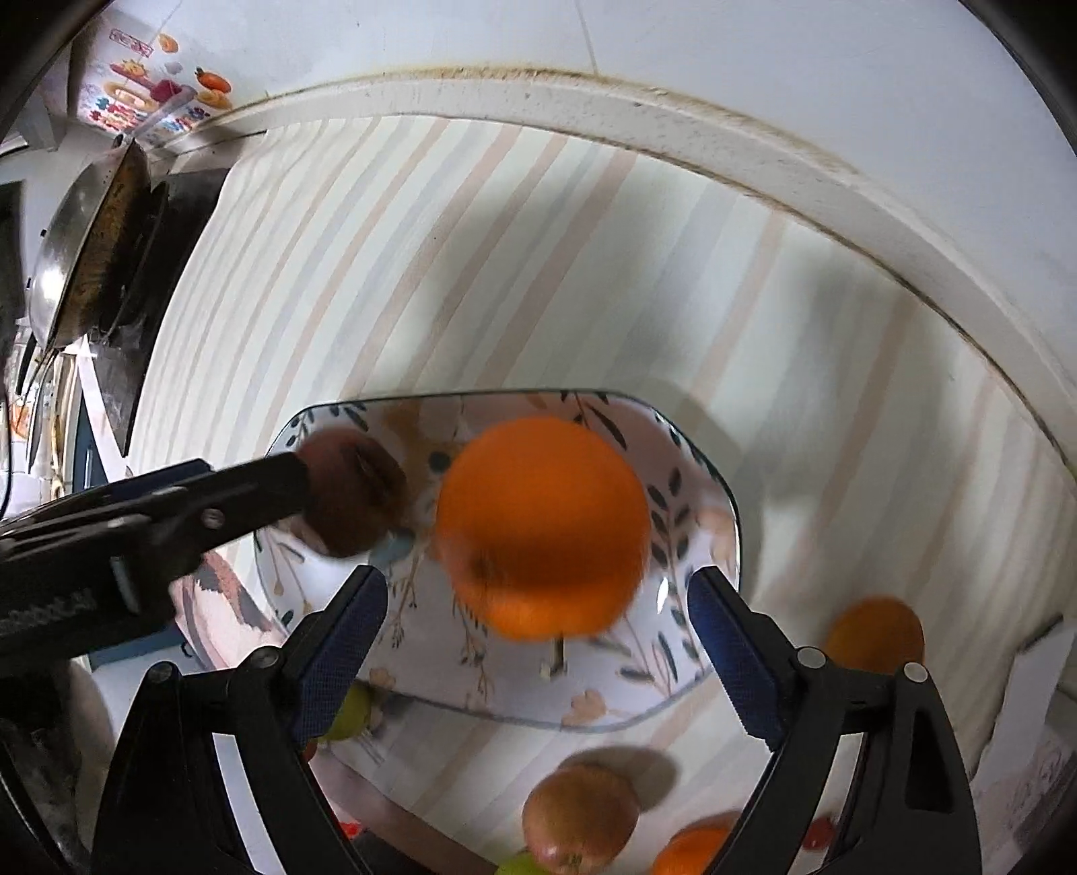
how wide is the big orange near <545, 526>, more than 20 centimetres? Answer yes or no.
no
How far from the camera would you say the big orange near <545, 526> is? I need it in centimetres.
approx. 11.4 centimetres
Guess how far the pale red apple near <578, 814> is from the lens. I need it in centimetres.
approx. 14.3 centimetres
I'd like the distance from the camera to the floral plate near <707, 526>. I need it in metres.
approx. 0.158 metres
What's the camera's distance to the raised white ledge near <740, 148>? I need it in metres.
approx. 0.145 metres
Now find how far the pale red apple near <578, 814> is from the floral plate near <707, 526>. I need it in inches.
approx. 5.9 inches
